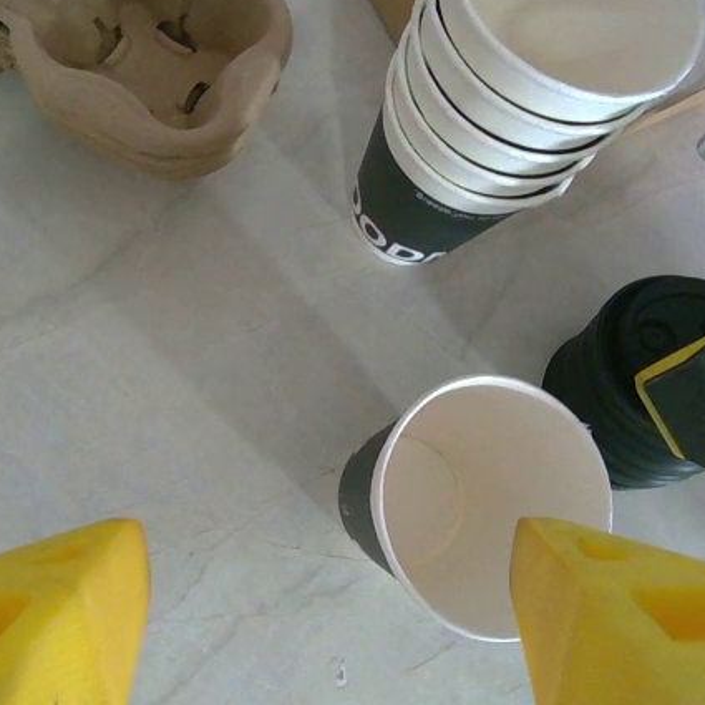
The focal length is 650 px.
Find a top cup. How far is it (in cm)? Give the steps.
Pixel: (571, 7)
Edge pixels: (442, 15), (704, 15)
Size in the image = 704 - 442 = 262 px
True size: about 8.5 cm
Distance from the camera = focal length * true size / size in the image = 650 * 8.5 / 262 = 21.1 cm
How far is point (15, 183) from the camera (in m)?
0.33
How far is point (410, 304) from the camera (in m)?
0.36
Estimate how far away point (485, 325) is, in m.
0.36
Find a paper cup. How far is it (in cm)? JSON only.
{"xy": [486, 455], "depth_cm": 29.6}
